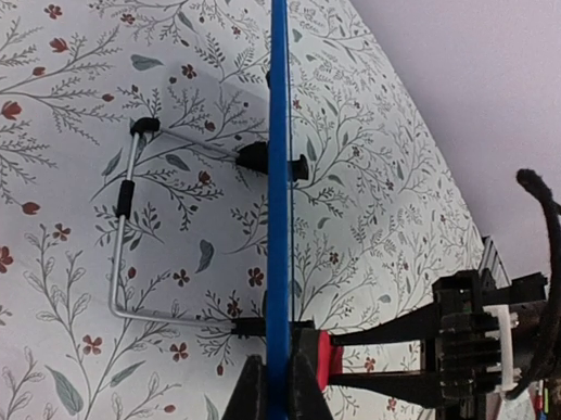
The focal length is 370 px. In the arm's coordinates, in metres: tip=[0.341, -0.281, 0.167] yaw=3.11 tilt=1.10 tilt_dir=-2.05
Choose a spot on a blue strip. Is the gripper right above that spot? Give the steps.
Blue strip: pixel (277, 268)
Going straight down, the gripper lands at: (113, 355)
Error right in the image ≈ -0.009 m, after correcting for the viewing angle (in raw pixels, the point is right of the landing spot)
Error up in the image ≈ 0.026 m
Image right, in the arm's axes = (cos(yaw), sin(yaw)) = (cos(3.11), sin(3.11)) = (-1.000, 0.032)
Image up, in the arm's axes = (-sin(yaw), cos(yaw)) = (-0.032, -1.000)
Move = error right · image right + error up · image up = -0.009 · (-1.000, 0.032) + 0.026 · (-0.032, -1.000) = (0.008, -0.026) m
Goal = tip + move = (0.341, -0.281) + (0.008, -0.026) = (0.349, -0.307) m
Distance to move = √(0.008² + (-0.026)²) = 0.027 m
Lined up (within 0.02 m)? 0.027 ≥ 0.02, so no
